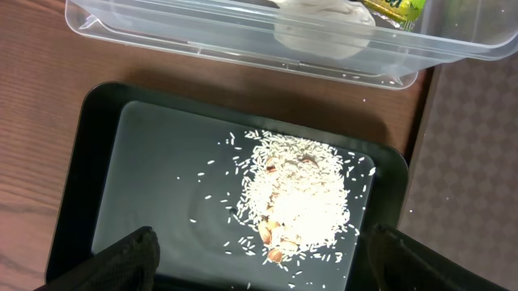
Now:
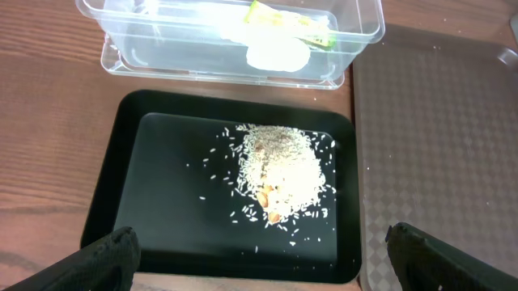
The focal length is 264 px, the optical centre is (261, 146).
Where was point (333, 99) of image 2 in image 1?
[391, 101]
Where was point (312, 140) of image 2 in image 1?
[344, 162]
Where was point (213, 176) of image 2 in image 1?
[208, 196]
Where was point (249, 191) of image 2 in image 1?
[250, 220]
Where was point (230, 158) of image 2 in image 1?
[232, 174]
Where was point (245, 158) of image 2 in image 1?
[251, 178]
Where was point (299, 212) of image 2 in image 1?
[306, 252]
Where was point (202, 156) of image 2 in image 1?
[197, 169]
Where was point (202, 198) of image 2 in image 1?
[193, 221]
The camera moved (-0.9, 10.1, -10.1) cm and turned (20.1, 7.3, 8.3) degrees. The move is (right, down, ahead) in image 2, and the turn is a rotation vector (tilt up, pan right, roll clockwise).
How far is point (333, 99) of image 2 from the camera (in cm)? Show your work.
In image 1: (391, 101)
Lens distortion: small
Without the rotation = (391, 101) rotated by (-20.1, -7.3, -8.3) degrees = (350, 179)
Disparity in y = 179 - 99 = 80 px
Pixels from centre = 179 - 146 = 33 px
Depth = (focal length * move down - pixels from centre * move ahead) / disparity = (264 * 10.1 - 33 * (-10.1)) / 80 = (2666.4 - (-333.3)) / 80 = 2999.7 / 80 = 37.5 cm
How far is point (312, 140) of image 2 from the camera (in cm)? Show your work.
In image 1: (344, 162)
Lens distortion: small
Without the rotation = (344, 162) rotated by (-20.1, -7.3, -8.3) degrees = (322, 248)
Disparity in y = 248 - 140 = 108 px
Pixels from centre = 248 - 146 = 102 px
Depth = (focal length * move down - pixels from centre * move ahead) / disparity = (264 * 10.1 - 102 * (-10.1)) / 108 = (2666.4 - (-1030.2)) / 108 = 3696.6 / 108 = 34.2 cm
